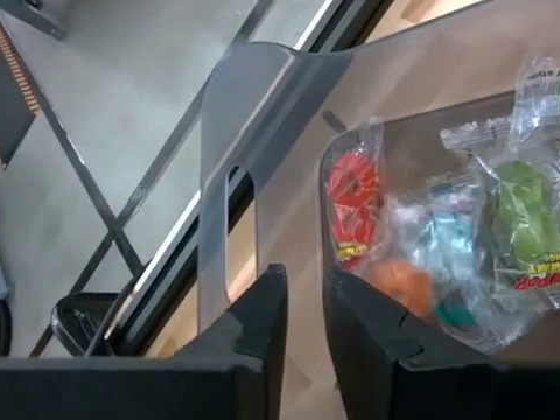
(1) For this photo, is the point at (406, 72) or the point at (217, 237) closer to the camera?
Solution: That's the point at (217, 237).
(2) Along the viewing direction, how far away is the point at (100, 236) in cm?
Solution: I'd say 167.4 centimeters.
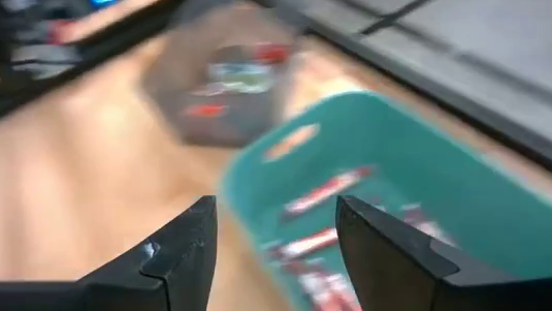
(3) For this photo, is the point at (399, 270) or the point at (354, 209) closer to the camera?
Solution: That's the point at (399, 270).
(4) Along the viewing direction, how far away is the point at (361, 137) in cm?
Solution: I'd say 28.6 centimeters.
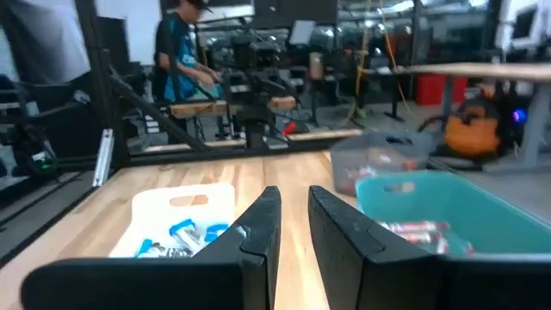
(5) For this photo, is the point at (389, 17) or the point at (232, 89) closer to the camera?
Solution: That's the point at (232, 89).
(6) Along the viewing direction, how far away is the point at (197, 203) in cm?
Solution: I'd say 41.4 centimeters.
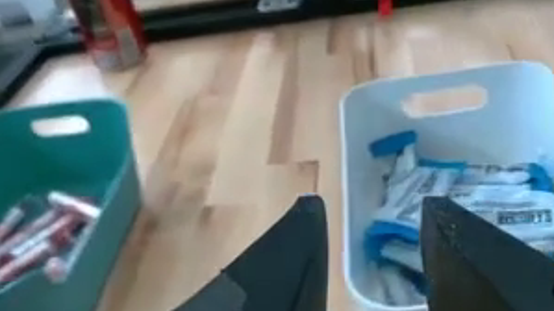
(7) For this photo, is the point at (149, 176) or the point at (486, 293) closer to the camera?
Solution: That's the point at (486, 293).
(8) Along the viewing direction, how far away is the point at (141, 226) in cm?
Solution: I'd say 46.0 centimeters.
